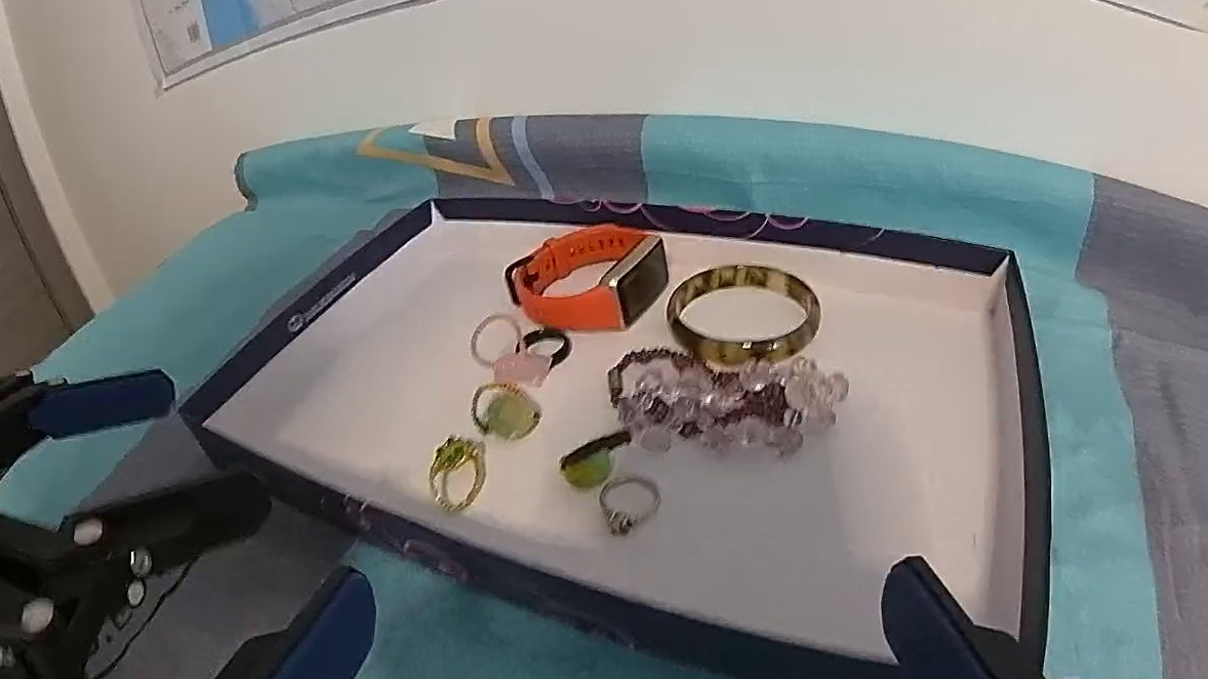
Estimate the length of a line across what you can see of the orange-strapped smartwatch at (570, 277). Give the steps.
Real size ~ 7.0 cm
Endpoints: (506, 277), (668, 277)
Apparent size = 668 - 506 = 162 px
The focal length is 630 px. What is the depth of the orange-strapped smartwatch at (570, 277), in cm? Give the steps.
Depth = focal length * real size / apparent size = 630 * 7.0 / 162 = 27.2 cm
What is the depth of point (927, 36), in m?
0.254
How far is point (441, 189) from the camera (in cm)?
43.1
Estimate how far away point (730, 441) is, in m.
0.199
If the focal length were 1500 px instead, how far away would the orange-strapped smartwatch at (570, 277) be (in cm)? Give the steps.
Depth = focal length * real size / apparent size = 1500 * 7.0 / 162 = 64.8 cm
